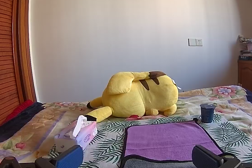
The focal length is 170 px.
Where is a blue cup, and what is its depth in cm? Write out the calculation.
Pixel: (207, 113)
Edge pixels: (207, 103), (207, 123)
Size in pixels = 123 − 103 = 20 px
Physical size ≈ 8.0 cm
Distance from the camera = focal length × physical size / size in pixels = 170 × 8.0 / 20 = 68.0 cm
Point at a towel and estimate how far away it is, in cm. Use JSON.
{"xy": [166, 143], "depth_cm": 51.5}
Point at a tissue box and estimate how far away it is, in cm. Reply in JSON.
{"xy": [79, 137], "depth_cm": 48.1}
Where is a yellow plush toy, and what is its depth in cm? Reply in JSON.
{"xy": [139, 97], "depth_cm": 81.6}
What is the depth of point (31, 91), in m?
1.686
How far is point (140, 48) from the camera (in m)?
1.735
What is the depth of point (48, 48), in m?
1.670
